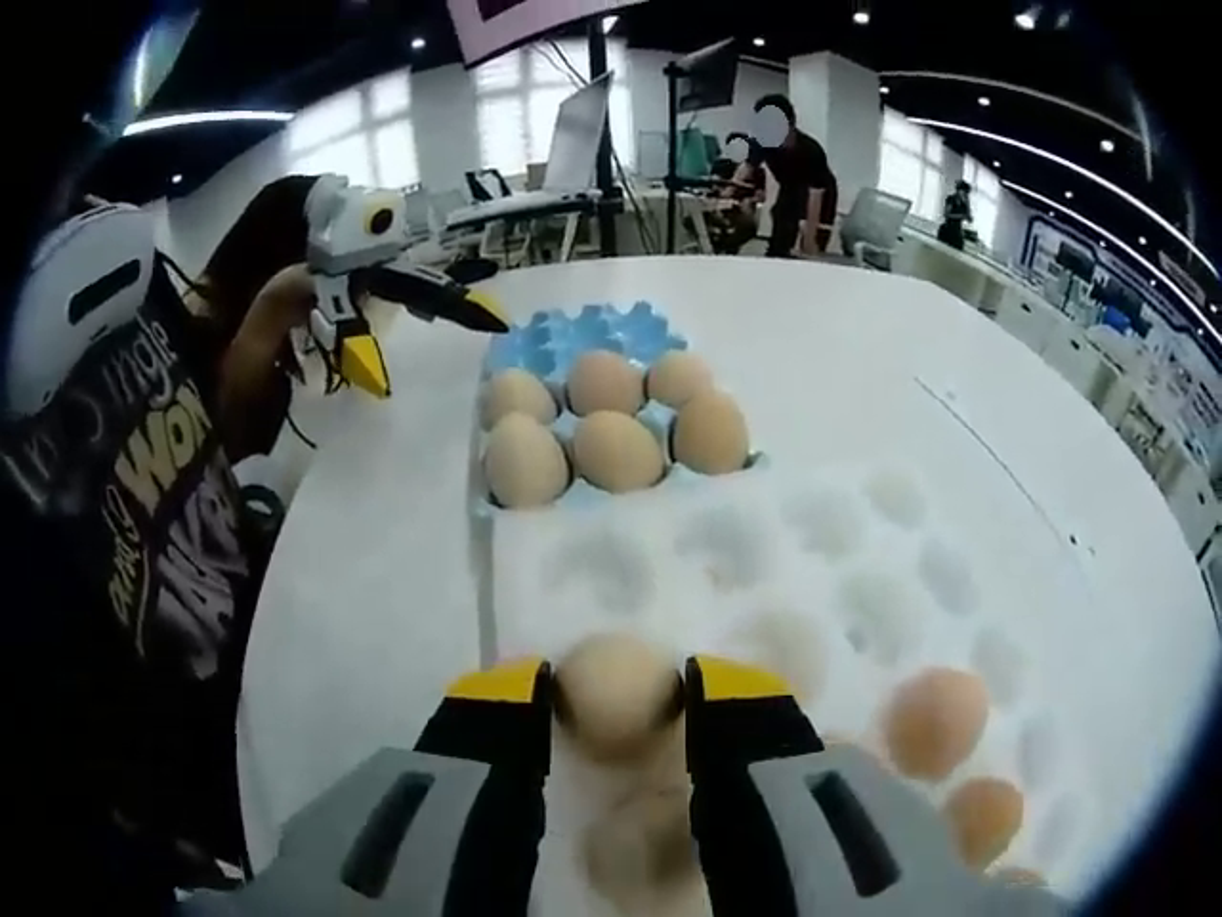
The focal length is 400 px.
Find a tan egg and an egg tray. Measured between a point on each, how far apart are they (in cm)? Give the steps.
Tan egg: at (617, 453), depth ≈ 19.3 cm
Egg tray: at (510, 352), depth ≈ 30.6 cm
Offset in the image plane ≈ 12.2 cm
Depth offset = 30.6 − 19.3 = 11.3 cm
Distance = √(offset in the image plane² + depth offset²) = √(12.2² + 11.3²) = 16.6 cm
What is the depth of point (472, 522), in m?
0.21
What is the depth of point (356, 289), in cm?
25.1
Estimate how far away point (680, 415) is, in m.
0.21
